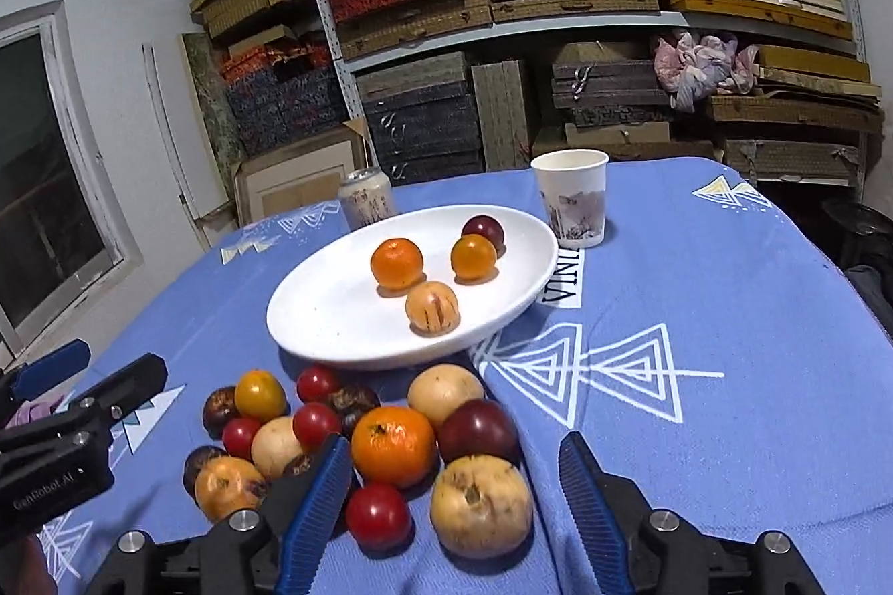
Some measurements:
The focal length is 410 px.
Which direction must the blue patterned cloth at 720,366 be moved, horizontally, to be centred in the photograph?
left
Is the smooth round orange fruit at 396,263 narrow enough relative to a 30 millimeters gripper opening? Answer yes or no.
no
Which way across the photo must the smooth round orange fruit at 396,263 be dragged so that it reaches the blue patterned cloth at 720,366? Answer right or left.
right
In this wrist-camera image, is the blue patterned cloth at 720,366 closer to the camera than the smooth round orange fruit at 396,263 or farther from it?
closer
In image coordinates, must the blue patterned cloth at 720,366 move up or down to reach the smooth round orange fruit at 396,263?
up
